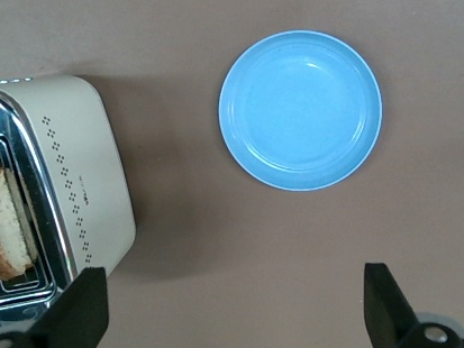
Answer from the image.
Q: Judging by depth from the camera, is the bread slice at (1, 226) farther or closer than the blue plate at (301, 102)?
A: closer
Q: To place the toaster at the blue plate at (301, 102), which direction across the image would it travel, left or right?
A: right
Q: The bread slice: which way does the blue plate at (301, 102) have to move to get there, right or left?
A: left
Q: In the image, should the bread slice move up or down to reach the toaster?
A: up
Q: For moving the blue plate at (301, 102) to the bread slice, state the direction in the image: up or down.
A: down
